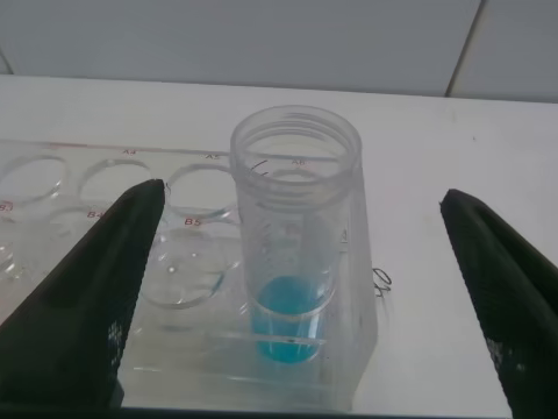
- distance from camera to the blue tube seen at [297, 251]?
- 10.6 centimetres
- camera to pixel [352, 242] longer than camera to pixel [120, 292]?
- Yes
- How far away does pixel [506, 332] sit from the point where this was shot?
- 8.6 centimetres
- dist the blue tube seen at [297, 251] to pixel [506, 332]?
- 5.3 centimetres
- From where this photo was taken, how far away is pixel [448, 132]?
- 29.8 centimetres
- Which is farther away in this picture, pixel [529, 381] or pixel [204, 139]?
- Pixel [204, 139]
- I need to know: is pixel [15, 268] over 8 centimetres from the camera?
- Yes
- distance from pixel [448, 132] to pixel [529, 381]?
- 25.3 centimetres
